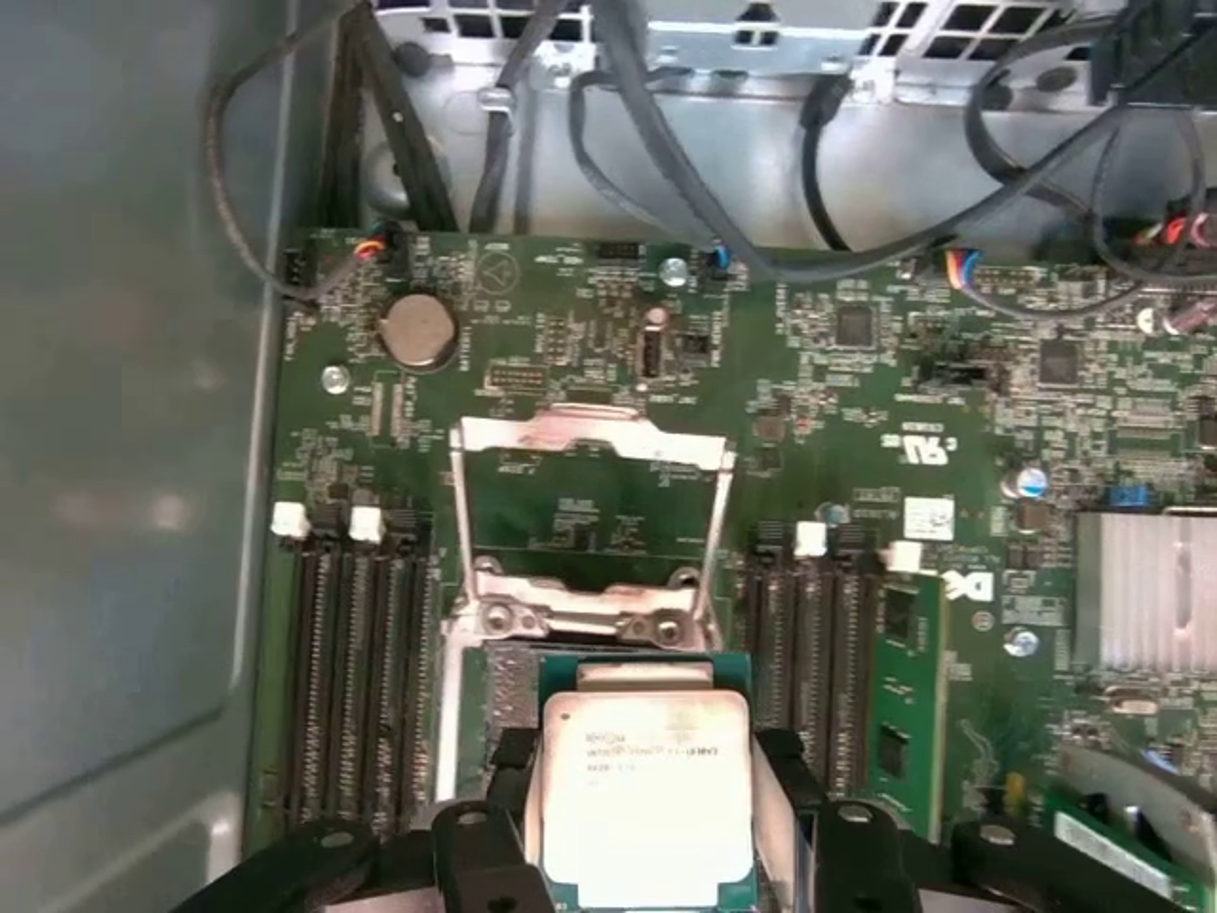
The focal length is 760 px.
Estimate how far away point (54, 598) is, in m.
0.136
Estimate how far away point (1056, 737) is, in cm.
20.5
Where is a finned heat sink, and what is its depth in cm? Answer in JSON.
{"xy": [1151, 590], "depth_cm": 19.6}
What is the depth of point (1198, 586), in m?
0.197
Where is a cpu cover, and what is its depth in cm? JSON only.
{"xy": [590, 432], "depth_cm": 21.1}
